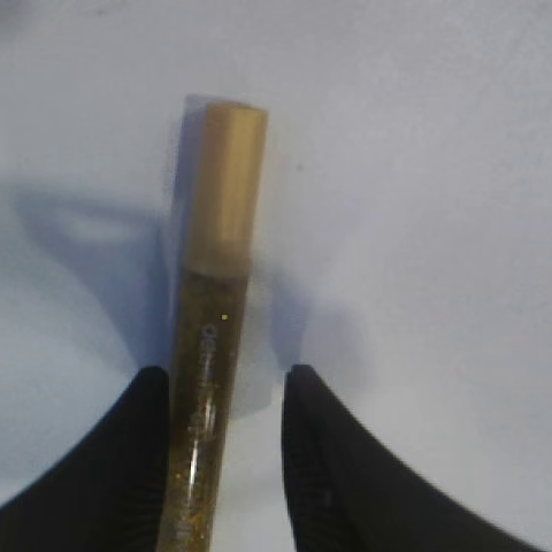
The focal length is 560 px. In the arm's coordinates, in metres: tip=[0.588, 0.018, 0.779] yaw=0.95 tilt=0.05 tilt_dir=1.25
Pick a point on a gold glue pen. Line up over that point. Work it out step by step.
Gold glue pen: at (214, 346)
Where the gripper would land: (229, 423)
Error right in the image ≈ -0.003 m
Error up in the image ≈ 0.018 m
Image right, in the arm's axes = (cos(yaw), sin(yaw)) = (cos(0.95), sin(0.95)) = (0.582, 0.813)
Image up, in the arm's axes = (-sin(yaw), cos(yaw)) = (-0.813, 0.582)
Move = error right · image right + error up · image up = -0.003 · (0.582, 0.813) + 0.018 · (-0.813, 0.582) = (-0.016, 0.008) m
Target = tip + move = (0.588, 0.018) + (-0.016, 0.008) = (0.572, 0.026) m
Length of the move = √((-0.016)² + 0.008²) = 0.018 m
Lined up to begin with (within 0.02 m)? 0.018 < 0.02, so yes
